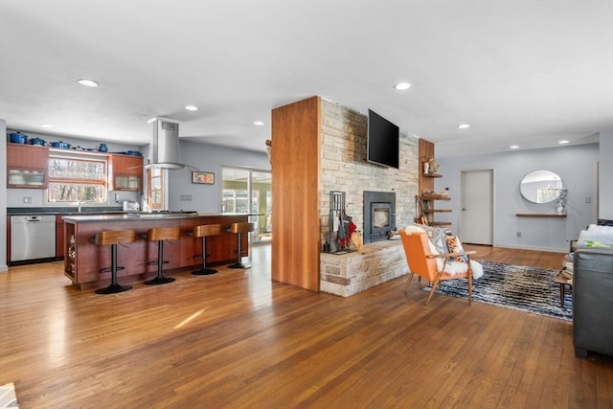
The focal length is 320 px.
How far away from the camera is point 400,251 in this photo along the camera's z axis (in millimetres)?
4969

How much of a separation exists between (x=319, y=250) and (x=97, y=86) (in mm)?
3209

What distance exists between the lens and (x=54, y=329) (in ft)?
9.06

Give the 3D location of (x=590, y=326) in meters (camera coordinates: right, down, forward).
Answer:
(2.00, 0.86, 2.24)

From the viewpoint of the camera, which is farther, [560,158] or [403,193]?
[560,158]

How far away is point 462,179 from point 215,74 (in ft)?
24.7

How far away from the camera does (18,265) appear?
5484mm

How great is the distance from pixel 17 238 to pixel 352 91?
6088mm

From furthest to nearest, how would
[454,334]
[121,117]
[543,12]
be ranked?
1. [121,117]
2. [454,334]
3. [543,12]

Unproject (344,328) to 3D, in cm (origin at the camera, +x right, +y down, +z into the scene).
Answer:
(34, 110, 283)

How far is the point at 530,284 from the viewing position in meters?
4.34

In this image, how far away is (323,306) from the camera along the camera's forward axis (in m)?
3.38

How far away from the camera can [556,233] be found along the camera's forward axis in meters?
7.25

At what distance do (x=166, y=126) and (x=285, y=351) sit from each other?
13.7 feet

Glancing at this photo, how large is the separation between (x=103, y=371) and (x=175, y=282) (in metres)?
2.38

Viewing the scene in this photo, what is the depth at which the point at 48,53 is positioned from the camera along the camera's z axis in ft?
9.19

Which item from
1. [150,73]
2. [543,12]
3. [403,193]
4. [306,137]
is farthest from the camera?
[403,193]

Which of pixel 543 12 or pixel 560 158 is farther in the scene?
pixel 560 158

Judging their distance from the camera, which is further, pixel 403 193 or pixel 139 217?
pixel 403 193

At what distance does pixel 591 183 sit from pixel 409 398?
24.9 feet

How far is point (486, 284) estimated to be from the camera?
432cm

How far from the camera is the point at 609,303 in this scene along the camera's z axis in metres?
2.17

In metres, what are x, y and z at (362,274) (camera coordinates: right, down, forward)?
(0.71, 0.88, 4.01)
